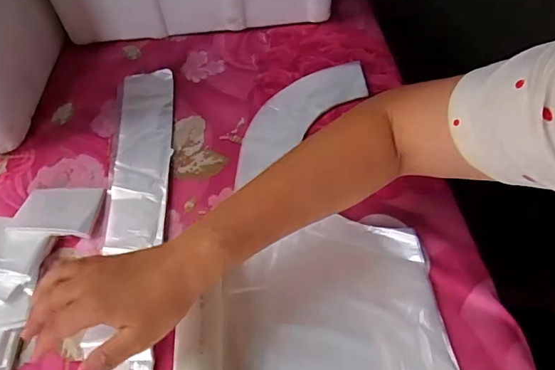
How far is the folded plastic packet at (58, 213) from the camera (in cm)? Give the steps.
Opposite edges: (15, 214), (99, 214)
True size ≈ 9.3 cm
Apparent size = 99 - 15 = 84 px
Focal length ≈ 440 px
Distance from the camera = focal length * true size / apparent size = 440 * 9.3 / 84 = 48.7 cm
